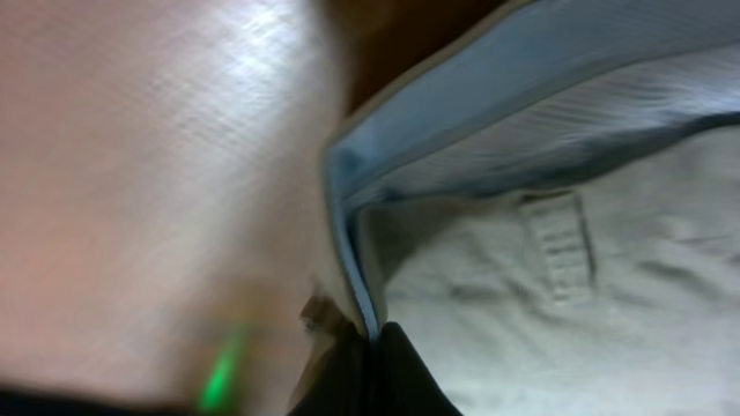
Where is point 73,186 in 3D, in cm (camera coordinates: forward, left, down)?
(9.6, 7.8, -0.6)

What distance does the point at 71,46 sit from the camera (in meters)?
0.069

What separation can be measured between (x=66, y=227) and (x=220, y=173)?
0.185 ft

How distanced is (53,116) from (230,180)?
0.126ft

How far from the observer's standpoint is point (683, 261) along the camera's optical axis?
112mm

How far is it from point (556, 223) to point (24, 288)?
0.591ft

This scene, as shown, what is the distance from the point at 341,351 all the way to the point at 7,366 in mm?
222

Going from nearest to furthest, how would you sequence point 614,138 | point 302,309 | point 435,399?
point 435,399, point 614,138, point 302,309

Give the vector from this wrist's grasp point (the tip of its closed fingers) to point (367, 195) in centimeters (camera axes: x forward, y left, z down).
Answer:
(0.2, 0.1, -3.7)

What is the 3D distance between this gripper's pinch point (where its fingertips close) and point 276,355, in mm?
93

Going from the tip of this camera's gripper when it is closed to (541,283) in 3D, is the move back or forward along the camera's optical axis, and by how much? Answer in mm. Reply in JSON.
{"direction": "forward", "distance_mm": 22}

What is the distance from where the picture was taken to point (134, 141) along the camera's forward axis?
0.279 feet

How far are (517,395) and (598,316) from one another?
0.056m

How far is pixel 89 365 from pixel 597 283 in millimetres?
234

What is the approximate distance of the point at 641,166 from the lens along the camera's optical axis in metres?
0.093

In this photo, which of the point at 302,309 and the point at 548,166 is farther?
the point at 302,309

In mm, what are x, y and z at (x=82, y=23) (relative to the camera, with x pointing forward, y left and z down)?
(66, 52, -33)

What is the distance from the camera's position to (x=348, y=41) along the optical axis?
0.068 m

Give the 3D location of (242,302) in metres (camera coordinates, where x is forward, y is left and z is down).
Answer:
(0.137, 0.048, 0.034)

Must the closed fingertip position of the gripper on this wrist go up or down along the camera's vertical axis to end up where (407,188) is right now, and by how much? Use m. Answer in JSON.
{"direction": "up", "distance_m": 0.039}

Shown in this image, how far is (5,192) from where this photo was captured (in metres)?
0.098

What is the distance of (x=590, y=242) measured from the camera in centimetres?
10.6

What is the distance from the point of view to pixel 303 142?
3.28 inches

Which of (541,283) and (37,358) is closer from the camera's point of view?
(541,283)

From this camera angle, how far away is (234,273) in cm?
12.3

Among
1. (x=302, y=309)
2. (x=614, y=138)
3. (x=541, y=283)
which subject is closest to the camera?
(x=614, y=138)

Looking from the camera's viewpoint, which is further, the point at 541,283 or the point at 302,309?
the point at 302,309
